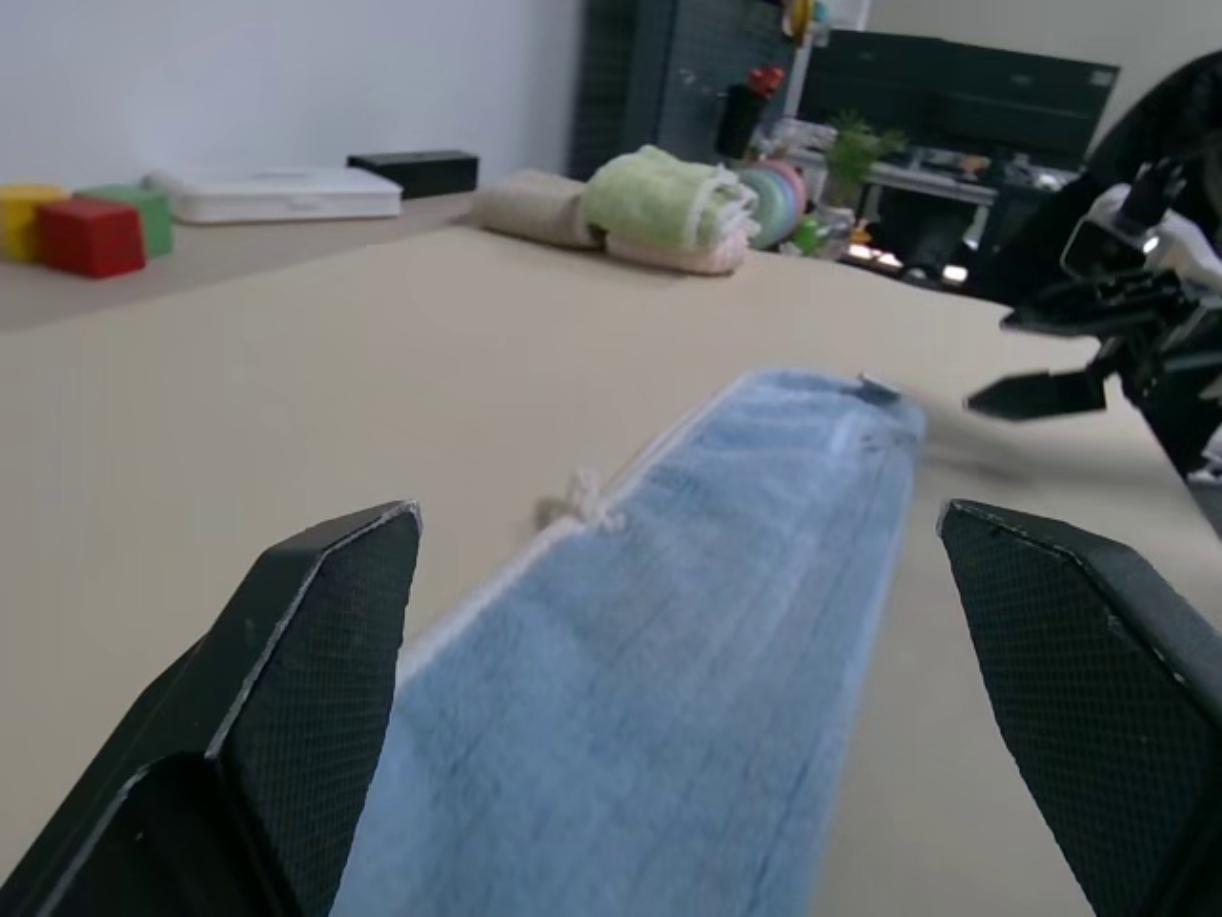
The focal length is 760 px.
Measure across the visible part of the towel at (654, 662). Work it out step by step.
Real span ≈ 12.2 cm
Endpoints: (456, 613), (854, 712)
Apparent span = √((854 - 456)² + (712 - 613)²) = 410 px
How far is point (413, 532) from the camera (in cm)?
10.1
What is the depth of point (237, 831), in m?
0.059
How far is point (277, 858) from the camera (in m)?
0.062
